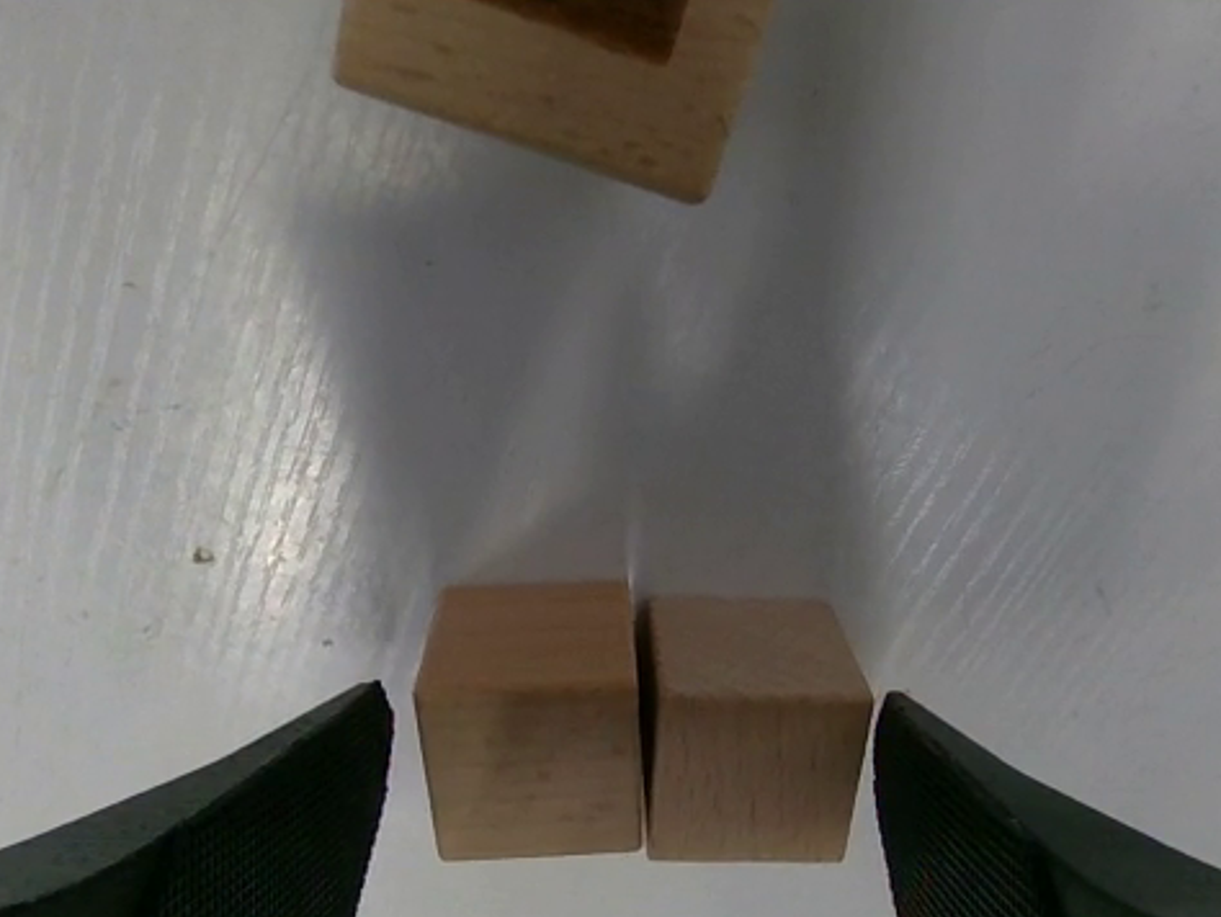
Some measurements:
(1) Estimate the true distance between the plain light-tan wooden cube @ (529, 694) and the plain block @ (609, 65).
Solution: around 81 millimeters
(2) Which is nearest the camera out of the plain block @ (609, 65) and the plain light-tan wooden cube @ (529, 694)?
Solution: the plain block
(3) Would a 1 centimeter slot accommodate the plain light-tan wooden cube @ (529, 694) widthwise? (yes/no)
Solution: no
